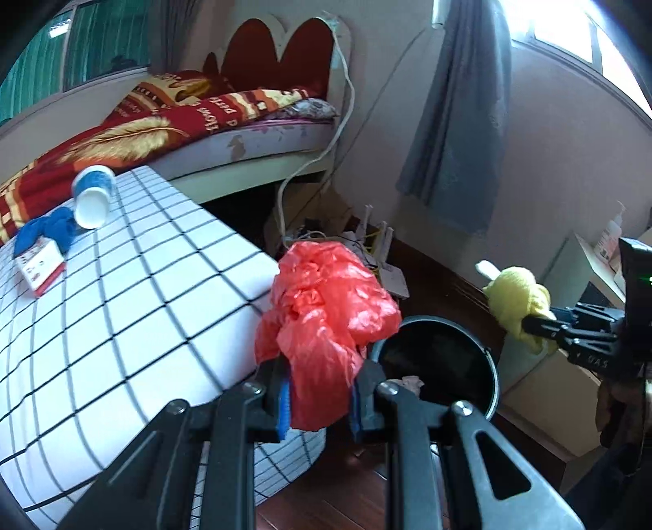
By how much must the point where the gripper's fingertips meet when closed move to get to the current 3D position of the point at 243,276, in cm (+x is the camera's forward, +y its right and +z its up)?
(4.2, -5.3, 3.6)

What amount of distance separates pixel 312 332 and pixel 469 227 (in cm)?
63.5

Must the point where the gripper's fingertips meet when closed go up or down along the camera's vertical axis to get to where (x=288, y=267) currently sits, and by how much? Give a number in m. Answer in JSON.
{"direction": "up", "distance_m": 0.041}

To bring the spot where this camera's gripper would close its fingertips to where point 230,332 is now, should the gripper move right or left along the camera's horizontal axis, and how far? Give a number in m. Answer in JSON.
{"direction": "left", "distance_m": 0.051}

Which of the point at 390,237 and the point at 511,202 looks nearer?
the point at 511,202

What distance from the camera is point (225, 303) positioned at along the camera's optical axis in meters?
0.153

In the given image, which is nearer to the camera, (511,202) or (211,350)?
(211,350)

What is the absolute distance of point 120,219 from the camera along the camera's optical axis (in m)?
0.233

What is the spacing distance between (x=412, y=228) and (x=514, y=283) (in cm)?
75.8

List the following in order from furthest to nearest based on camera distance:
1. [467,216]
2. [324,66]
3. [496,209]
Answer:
[324,66] → [496,209] → [467,216]

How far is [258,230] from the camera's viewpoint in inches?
40.02

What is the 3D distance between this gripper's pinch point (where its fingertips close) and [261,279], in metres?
0.066

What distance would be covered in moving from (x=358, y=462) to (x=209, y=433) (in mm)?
509

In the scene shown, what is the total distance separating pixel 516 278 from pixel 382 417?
0.692 feet

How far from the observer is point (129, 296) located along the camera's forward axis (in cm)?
14.8

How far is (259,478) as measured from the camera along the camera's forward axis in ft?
0.725

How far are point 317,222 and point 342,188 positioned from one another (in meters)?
0.196

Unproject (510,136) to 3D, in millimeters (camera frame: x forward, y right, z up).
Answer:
(487, 578, 425)

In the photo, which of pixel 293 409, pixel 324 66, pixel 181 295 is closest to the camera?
pixel 293 409

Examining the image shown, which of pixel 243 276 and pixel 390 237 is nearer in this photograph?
pixel 243 276

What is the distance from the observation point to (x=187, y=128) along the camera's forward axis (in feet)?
1.554

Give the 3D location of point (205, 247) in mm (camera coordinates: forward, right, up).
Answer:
(196, -96, 26)

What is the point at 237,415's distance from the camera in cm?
6.3

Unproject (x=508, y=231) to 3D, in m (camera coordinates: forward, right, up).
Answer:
(0.624, 0.616, 0.151)

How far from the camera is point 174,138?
0.459m

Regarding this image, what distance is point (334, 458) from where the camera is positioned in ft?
1.392

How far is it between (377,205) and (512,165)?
1.833 ft
